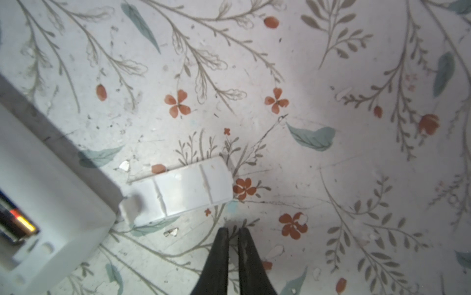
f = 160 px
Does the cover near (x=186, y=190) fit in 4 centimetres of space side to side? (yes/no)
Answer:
yes
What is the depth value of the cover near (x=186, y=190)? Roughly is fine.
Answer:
Roughly 0.09 metres.
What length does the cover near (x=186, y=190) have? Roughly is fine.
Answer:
Looks like 0.06 metres.
